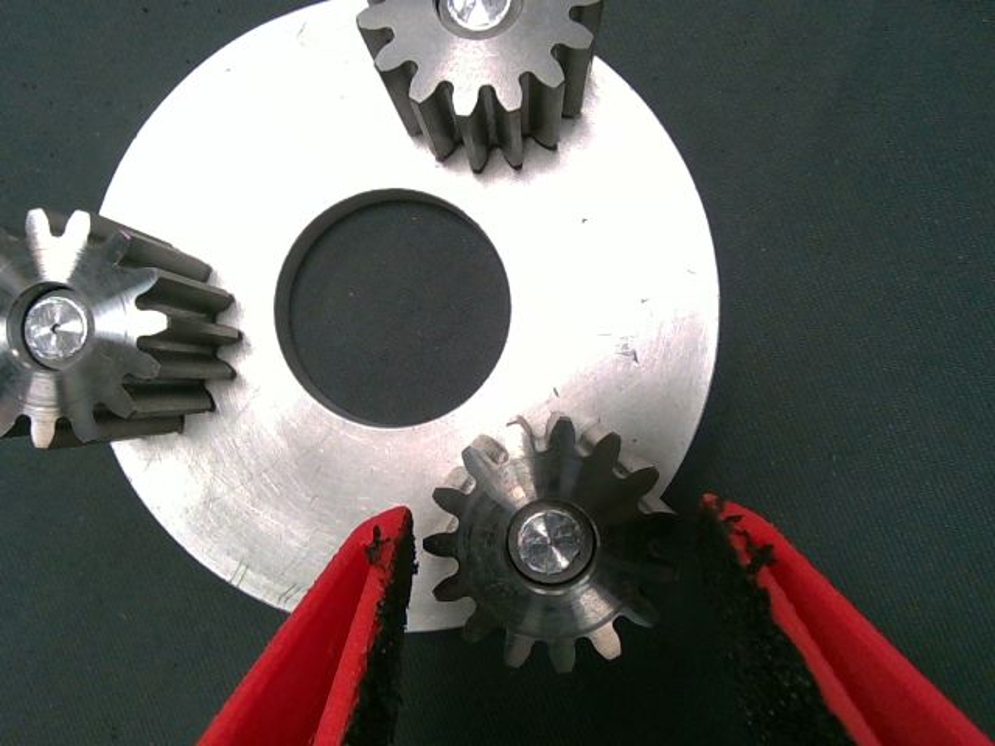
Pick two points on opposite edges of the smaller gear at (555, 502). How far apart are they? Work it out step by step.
Physical size ≈ 3.6 cm
Edges: (538, 641), (566, 418)
Apparent size = √((566 − 538)² + (641 − 418)²) = 225 px
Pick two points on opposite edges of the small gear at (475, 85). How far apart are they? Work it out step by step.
Physical size ≈ 3.8 cm
Edges: (386, 85), (585, 85)
Apparent size = 585 − 386 = 199 px
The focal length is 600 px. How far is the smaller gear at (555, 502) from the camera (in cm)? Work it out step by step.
Distance from the camera = focal length × physical size / apparent size = 600 × 3.6 / 225 = 9.6 cm
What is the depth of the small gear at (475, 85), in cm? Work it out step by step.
Distance from the camera = focal length × physical size / apparent size = 600 × 3.8 / 199 = 11.5 cm
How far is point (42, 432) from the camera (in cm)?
10.6
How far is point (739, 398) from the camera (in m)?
0.14
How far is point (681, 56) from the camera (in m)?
0.14
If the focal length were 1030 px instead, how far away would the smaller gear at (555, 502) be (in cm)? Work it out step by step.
Distance from the camera = focal length × physical size / apparent size = 1030 × 3.6 / 225 = 16.5 cm
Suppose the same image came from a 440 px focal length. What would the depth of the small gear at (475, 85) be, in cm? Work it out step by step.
Distance from the camera = focal length × physical size / apparent size = 440 × 3.8 / 199 = 8.4 cm
